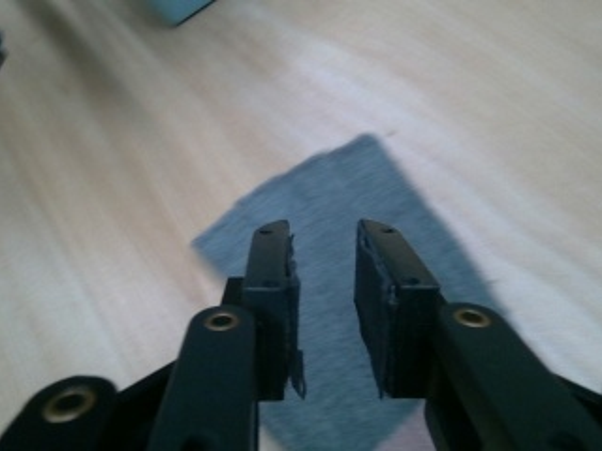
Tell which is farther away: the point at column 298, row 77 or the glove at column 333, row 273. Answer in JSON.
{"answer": "point at column 298, row 77"}
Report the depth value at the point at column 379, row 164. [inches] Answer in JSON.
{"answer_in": 7.0}
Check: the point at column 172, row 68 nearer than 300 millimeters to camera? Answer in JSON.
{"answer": true}
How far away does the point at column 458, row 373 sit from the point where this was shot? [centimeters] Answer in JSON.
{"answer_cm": 6.1}
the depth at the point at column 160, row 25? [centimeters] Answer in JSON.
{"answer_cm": 22.8}
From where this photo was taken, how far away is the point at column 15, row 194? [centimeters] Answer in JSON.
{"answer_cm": 19.5}
